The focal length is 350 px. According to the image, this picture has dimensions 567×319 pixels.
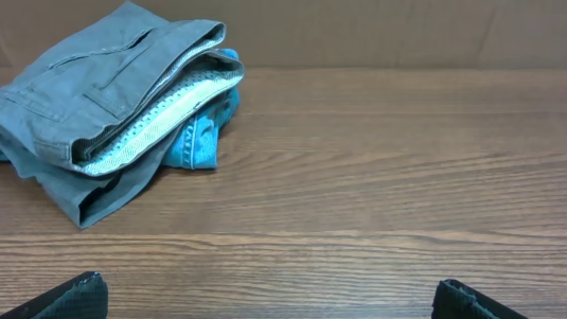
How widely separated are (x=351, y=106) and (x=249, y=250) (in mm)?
294

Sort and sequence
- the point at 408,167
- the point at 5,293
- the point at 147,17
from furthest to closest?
the point at 147,17 > the point at 408,167 > the point at 5,293

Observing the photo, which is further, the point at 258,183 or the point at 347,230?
the point at 258,183

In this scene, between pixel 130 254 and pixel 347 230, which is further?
pixel 347 230

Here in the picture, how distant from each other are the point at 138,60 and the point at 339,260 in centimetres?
27.6

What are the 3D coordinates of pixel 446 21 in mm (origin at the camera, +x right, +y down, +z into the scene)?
(272, -229, 586)

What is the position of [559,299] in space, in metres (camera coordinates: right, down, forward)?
(0.216, 0.110, 0.270)

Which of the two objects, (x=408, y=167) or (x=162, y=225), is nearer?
(x=162, y=225)

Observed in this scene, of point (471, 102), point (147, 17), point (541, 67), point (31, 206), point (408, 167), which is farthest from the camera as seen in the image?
point (541, 67)

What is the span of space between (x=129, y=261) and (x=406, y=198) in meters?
0.27

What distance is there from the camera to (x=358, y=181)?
1.231 feet

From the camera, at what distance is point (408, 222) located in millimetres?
330

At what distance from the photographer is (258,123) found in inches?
18.25

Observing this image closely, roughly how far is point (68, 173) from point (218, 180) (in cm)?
14.1

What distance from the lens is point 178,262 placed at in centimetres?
28.4

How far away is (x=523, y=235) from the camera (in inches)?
12.61

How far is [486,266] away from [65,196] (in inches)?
14.69

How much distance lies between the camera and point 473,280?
28.0 cm

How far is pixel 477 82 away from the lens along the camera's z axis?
0.59 m

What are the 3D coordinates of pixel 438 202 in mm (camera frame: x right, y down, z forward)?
(157, 44, 352)

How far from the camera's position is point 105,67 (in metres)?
0.35

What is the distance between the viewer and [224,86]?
15.08 inches

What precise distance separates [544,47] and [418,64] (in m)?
0.22
